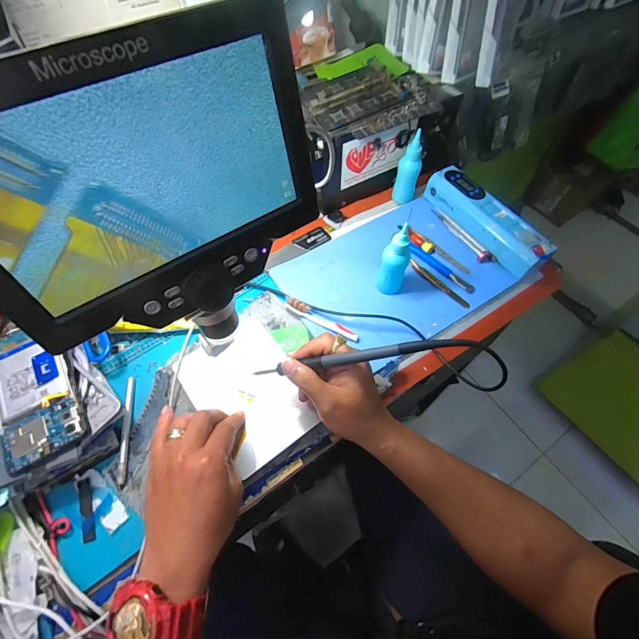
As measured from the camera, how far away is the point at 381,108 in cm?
48.3

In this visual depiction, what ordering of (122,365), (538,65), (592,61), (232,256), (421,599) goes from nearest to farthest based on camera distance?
(232,256), (122,365), (421,599), (538,65), (592,61)

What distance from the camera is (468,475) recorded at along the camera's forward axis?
373 mm

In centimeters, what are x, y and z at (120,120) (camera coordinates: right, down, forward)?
(-8.9, -8.9, 15.6)

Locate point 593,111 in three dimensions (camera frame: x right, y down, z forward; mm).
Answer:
(867, -659, 1108)

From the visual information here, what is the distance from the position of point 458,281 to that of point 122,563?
51.4 cm

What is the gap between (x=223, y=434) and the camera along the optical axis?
33.7 cm

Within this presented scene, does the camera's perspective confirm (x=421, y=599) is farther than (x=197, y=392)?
Yes

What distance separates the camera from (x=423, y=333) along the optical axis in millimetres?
457

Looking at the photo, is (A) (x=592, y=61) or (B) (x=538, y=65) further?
(A) (x=592, y=61)

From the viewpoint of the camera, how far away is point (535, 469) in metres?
1.21

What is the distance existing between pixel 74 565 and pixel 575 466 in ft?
4.46

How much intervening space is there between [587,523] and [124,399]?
142.3 cm

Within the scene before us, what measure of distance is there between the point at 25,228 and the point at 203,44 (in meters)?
0.12

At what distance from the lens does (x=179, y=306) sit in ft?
0.72

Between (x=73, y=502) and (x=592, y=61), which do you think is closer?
(x=73, y=502)

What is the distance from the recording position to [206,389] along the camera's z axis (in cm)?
41.7

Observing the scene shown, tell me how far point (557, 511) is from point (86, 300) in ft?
5.00

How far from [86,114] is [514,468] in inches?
59.45

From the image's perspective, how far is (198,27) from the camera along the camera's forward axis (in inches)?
6.06

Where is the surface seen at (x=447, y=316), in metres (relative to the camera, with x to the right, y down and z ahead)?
(0.173, -0.004, 0.474)

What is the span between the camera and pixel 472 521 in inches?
14.13

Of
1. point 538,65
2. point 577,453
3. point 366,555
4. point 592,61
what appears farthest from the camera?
point 577,453
